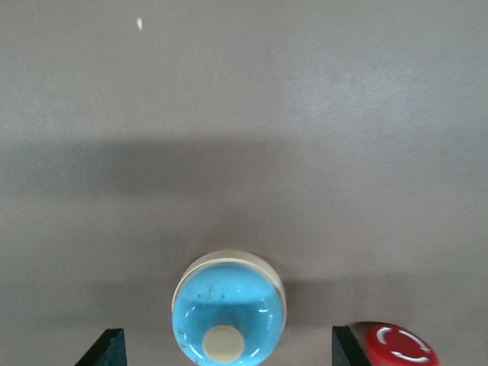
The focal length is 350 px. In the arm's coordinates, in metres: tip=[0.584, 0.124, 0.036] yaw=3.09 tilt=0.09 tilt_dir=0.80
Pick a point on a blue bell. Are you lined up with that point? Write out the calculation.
Blue bell: pixel (228, 312)
Where the gripper would land: (228, 332)
Error right in the picture ≈ 0.000 m
Error up in the picture ≈ 0.007 m
Picture right, in the arm's axes = (cos(yaw), sin(yaw)) = (cos(3.09), sin(3.09)) = (-0.999, 0.052)
Picture up, in the arm's axes = (-sin(yaw), cos(yaw)) = (-0.052, -0.999)
Move = error right × picture right + error up × picture up = 0.000 × (-0.999, 0.052) + 0.007 × (-0.052, -0.999) = (0.000, -0.007) m
New position = tip + move = (0.584, 0.124) + (0.000, -0.007) = (0.584, 0.117) m
Length of the move = √(0.000² + (-0.007)²) = 0.007 m
Lined up (within 0.02 m)? 0.007 < 0.02, so yes
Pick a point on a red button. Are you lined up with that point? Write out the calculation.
Red button: pixel (400, 351)
Where the gripper would land: (228, 332)
Error right in the picture ≈ 0.088 m
Error up in the picture ≈ -0.020 m
Picture right, in the arm's axes = (cos(yaw), sin(yaw)) = (cos(3.09), sin(3.09)) = (-0.999, 0.052)
Picture up, in the arm's axes = (-sin(yaw), cos(yaw)) = (-0.052, -0.999)
Move = error right × picture right + error up × picture up = 0.088 × (-0.999, 0.052) + (-0.020) × (-0.052, -0.999) = (-0.087, 0.025) m
New position = tip + move = (0.584, 0.124) + (-0.087, 0.025) = (0.497, 0.149) m
Length of the move = √((-0.087)² + 0.025²) = 0.091 m
Lined up (within 0.02 m)? 0.091 ≥ 0.02, so no
